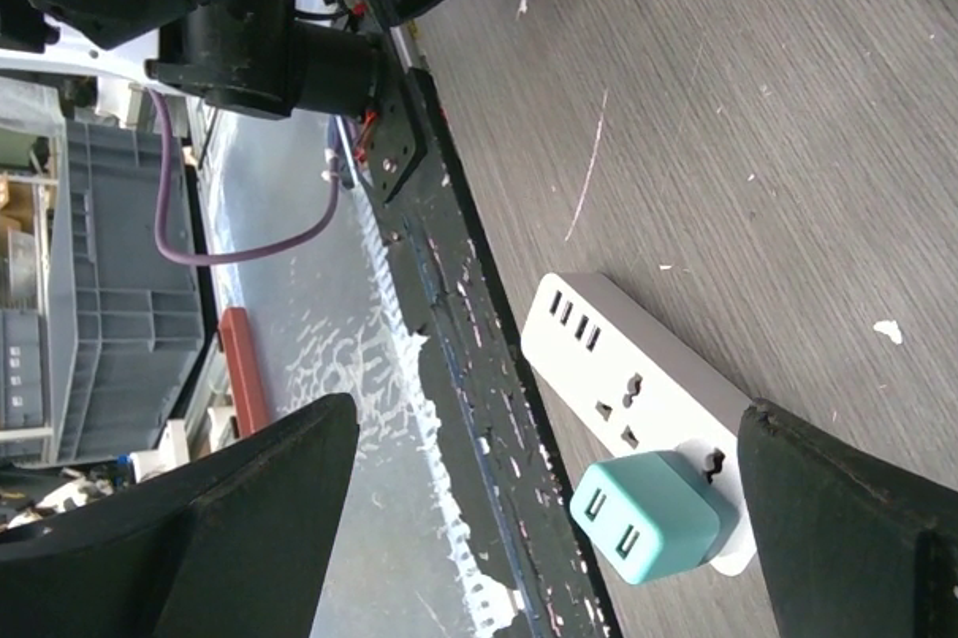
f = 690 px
To push the teal USB plug off the farther of the photo's left and right edges, which side of it do I poke, right or left?
=> Right
Suppose two copies of the white power strip slid sideways at the same speed in opposite directions. Which way, left or right, is the one that exits the photo last going?
=> Left
With y pointing up, when moving the mouse from the teal USB plug to the white power strip, is the vertical offset positive or negative?
=> Positive
From the wrist camera's view, which side of the white power strip faces toward the gripper: right or left?
=> Left
